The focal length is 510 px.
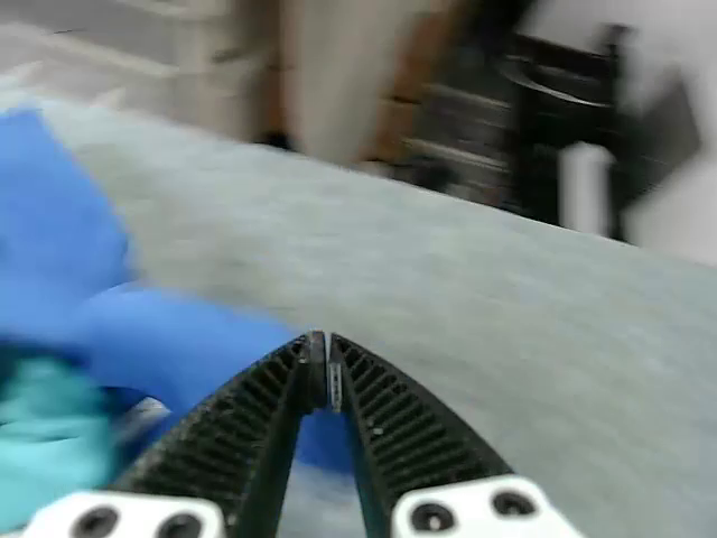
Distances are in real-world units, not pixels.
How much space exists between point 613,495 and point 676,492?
0.151ft

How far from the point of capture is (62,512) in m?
0.072

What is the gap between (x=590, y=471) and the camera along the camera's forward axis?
0.334 m

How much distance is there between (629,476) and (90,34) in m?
1.507

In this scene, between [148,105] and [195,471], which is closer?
[195,471]

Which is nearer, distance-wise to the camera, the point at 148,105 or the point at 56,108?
the point at 56,108

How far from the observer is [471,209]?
1.363ft

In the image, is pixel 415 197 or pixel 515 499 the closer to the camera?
pixel 515 499

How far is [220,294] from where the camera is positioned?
0.370 metres

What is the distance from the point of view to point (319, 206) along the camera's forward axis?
0.408 metres

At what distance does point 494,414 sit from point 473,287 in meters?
0.093

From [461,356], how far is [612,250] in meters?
0.160

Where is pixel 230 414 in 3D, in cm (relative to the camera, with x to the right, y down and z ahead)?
(-2.2, 2.9, 9.8)

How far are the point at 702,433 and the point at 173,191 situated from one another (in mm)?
426

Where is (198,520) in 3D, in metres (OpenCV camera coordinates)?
(-0.021, 0.036, 0.072)

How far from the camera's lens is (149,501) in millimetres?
74

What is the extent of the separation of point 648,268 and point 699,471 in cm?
15.0

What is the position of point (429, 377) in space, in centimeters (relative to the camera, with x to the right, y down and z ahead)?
(5.8, 7.8, 34.9)

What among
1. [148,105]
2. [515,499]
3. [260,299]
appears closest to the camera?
[515,499]

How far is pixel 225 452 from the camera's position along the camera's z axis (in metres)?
0.089

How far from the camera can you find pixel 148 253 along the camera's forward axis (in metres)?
0.380

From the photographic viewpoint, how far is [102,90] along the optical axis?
1259 millimetres

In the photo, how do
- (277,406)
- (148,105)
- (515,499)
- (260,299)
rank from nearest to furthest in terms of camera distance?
(515,499) < (277,406) < (260,299) < (148,105)
